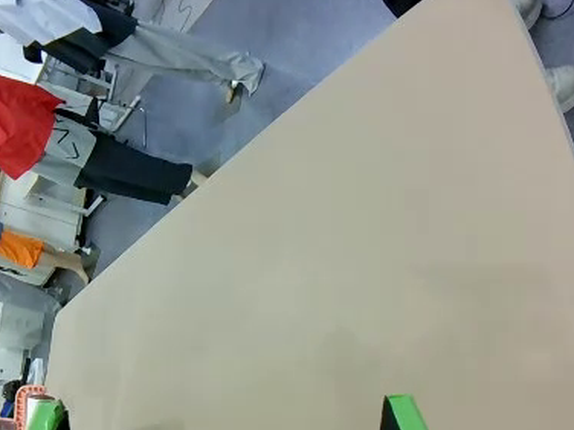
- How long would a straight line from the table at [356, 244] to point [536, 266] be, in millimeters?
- 179 millimeters
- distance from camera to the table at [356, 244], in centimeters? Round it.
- 48 centimeters
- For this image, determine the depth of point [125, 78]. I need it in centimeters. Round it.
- 485 centimeters
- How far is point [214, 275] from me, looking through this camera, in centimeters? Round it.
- 66 centimeters
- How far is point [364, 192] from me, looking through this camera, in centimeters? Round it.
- 49 centimeters
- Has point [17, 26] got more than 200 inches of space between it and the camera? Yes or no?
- no
